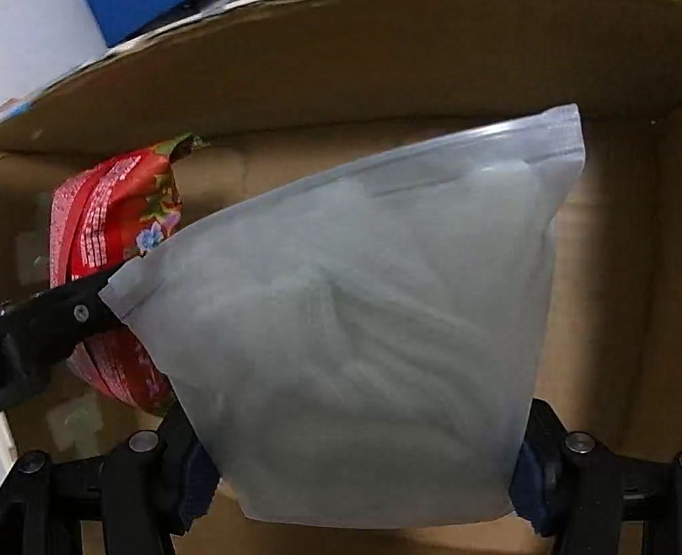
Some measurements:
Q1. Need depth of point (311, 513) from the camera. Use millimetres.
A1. 102 millimetres

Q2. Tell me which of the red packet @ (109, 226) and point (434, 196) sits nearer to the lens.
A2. point (434, 196)

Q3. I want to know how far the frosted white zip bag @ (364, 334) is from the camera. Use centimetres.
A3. 8.2 centimetres

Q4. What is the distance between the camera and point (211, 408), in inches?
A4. 3.6 inches

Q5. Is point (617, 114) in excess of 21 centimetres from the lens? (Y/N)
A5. N

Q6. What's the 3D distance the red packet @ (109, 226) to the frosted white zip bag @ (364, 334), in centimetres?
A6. 10.0 centimetres

